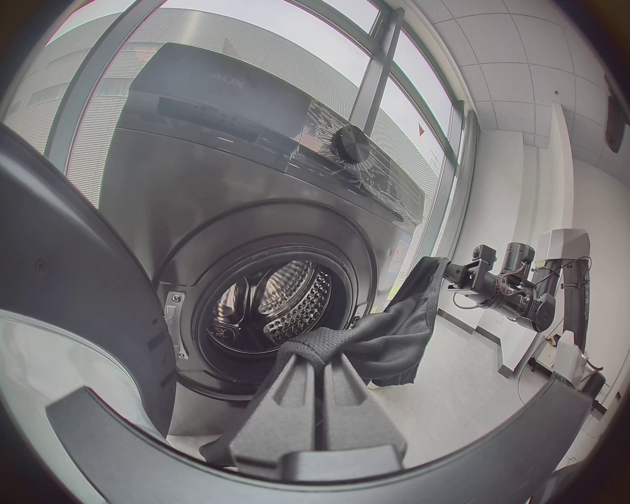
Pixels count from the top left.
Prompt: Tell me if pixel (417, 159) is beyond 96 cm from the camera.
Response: Yep.

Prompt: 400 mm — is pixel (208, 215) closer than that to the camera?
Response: Yep.

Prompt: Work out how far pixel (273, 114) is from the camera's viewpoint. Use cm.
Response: Close to 16.1 cm.

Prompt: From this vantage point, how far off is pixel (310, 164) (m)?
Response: I'd estimate 0.208 m.

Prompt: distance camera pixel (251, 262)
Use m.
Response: 0.221 m or so.

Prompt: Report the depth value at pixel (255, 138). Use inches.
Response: 6.5 in or so.

